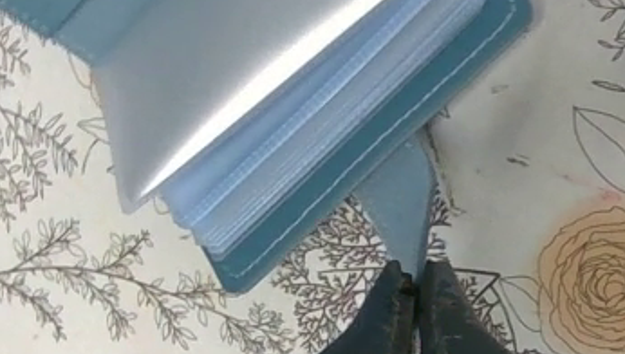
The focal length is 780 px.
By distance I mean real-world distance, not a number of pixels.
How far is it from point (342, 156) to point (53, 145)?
0.365ft

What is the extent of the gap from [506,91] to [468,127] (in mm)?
13

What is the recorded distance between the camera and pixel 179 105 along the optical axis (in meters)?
0.195

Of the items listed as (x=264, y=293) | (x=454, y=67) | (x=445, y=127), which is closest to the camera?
(x=454, y=67)

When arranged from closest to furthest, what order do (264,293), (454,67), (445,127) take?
(454,67) < (445,127) < (264,293)

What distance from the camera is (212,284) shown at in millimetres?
230

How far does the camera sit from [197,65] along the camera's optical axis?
19.6cm

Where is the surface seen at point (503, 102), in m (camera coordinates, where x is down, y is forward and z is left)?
(-0.019, 0.189, -0.047)

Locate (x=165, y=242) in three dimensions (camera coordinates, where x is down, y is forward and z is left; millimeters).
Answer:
(19, 236, 42)

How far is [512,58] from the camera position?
0.188m

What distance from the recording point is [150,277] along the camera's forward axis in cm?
23.9

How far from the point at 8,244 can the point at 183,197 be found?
9.6 centimetres

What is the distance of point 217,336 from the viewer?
23.0 centimetres

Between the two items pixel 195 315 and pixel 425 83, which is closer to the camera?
pixel 425 83

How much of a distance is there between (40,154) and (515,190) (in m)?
0.149

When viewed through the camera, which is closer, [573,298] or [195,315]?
[573,298]

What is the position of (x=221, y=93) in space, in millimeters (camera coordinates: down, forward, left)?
(-20, 187, 20)

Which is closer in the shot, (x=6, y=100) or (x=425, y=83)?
(x=425, y=83)

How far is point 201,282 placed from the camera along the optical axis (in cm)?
23.1

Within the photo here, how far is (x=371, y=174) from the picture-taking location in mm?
196

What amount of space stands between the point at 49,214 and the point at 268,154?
0.100 m

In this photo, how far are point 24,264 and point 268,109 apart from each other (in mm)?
119

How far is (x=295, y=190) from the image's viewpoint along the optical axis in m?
0.186
